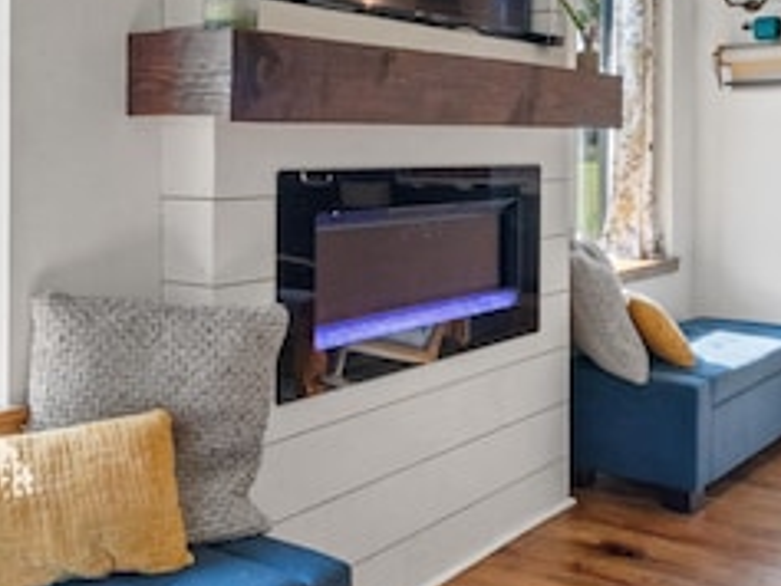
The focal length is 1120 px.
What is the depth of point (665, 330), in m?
3.742
